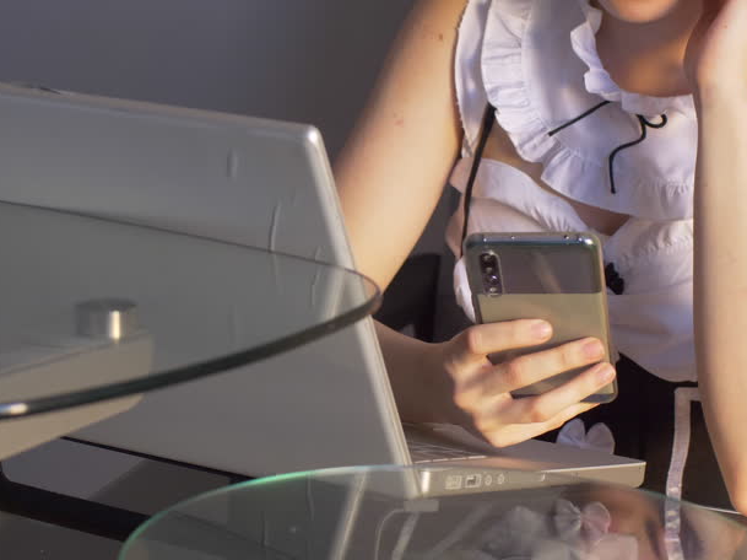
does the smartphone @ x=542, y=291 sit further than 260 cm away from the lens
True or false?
False

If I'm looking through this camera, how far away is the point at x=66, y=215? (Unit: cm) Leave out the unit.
95.3

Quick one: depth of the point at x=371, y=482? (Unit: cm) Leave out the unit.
85.0

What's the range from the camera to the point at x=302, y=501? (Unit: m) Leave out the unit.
0.836

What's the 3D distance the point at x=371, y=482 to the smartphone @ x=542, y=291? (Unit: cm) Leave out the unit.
26.4

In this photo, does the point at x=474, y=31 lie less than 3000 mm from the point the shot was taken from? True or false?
True

